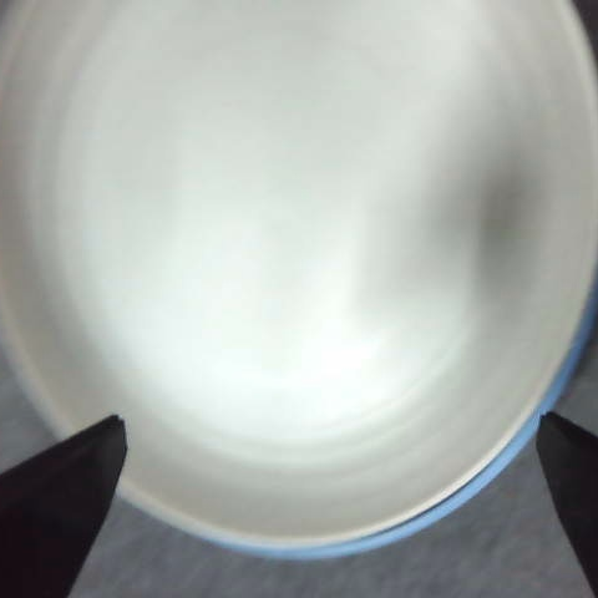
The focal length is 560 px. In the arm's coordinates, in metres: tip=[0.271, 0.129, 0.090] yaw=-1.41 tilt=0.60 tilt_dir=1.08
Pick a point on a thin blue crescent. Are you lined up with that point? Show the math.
Thin blue crescent: pixel (506, 459)
Where the gripper would land if it went straight down: (423, 390)
Gap right in the picture ≈ 0.028 m
Gap up in the picture ≈ -0.014 m
Picture right, in the arm's axes = (cos(yaw), sin(yaw)) = (cos(-1.41), sin(-1.41)) = (0.160, -0.987)
Picture up, in the arm's axes = (-sin(yaw), cos(yaw)) = (0.987, 0.160)
Move = gap right * picture right + gap up * picture up = 0.028 * (0.160, -0.987) + (-0.014) * (0.987, 0.160) = (-0.009, -0.030) m
New position = tip + move = (0.271, 0.129) + (-0.009, -0.030) = (0.262, 0.099) m
Length of the move = sqrt((-0.009)^2 + (-0.030)^2) = 0.031 m
Lined up (within 0.02 m)? 0.031 >= 0.02, so no
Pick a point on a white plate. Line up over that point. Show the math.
White plate: pixel (298, 249)
Where the gripper would land if it went straight down: (423, 390)
Gap right in the picture ≈ -0.046 m
Gap up in the picture ≈ 0.045 m
Picture right, in the arm's axes = (cos(yaw), sin(yaw)) = (cos(-1.41), sin(-1.41)) = (0.160, -0.987)
Picture up, in the arm's axes = (-sin(yaw), cos(yaw)) = (0.987, 0.160)
Move = gap right * picture right + gap up * picture up = -0.046 * (0.160, -0.987) + 0.045 * (0.987, 0.160) = (0.037, 0.053) m
New position = tip + move = (0.271, 0.129) + (0.037, 0.053) = (0.308, 0.182) m
Length of the move = sqrt(0.037^2 + 0.053^2) = 0.065 m
Already lined up (within 0.02 m)? 0.065 >= 0.02, so no
